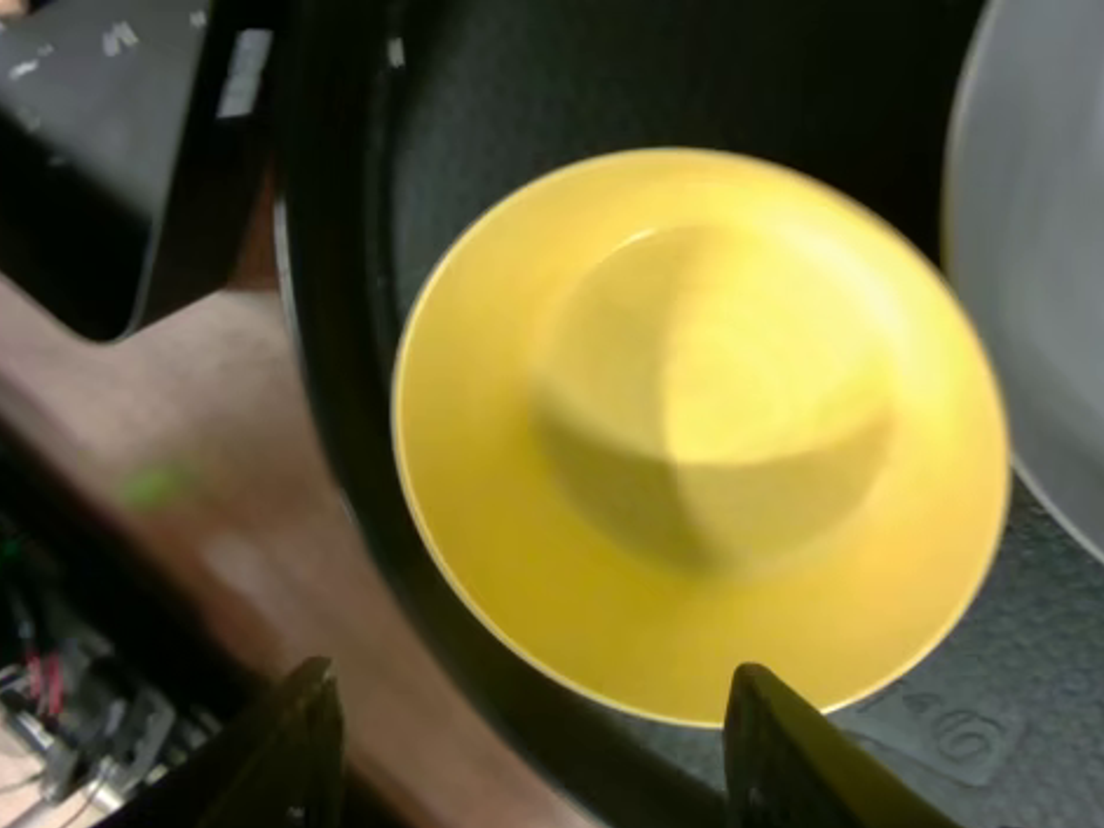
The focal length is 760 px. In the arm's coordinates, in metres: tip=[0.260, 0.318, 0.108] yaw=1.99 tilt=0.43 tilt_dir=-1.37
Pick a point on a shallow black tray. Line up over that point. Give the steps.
Shallow black tray: at (1077, 725)
Spot straight below the gripper: (704, 428)
Gap right in the image ≈ 0.092 m
Gap up in the image ≈ -0.062 m
Image right, in the arm's axes = (cos(yaw), sin(yaw)) = (cos(1.99), sin(1.99)) = (-0.407, 0.913)
Image up, in the arm's axes = (-sin(yaw), cos(yaw)) = (-0.913, -0.407)
Move = gap right · image right + gap up · image up = 0.092 · (-0.407, 0.913) + (-0.062) · (-0.913, -0.407) = (0.019, 0.109) m
Goal = tip + move = (0.260, 0.318) + (0.019, 0.109) = (0.279, 0.427) m
Distance to move = √(0.019² + 0.109²) = 0.111 m
Lined up before the move (within 0.02 m)? 0.111 ≥ 0.02, so no
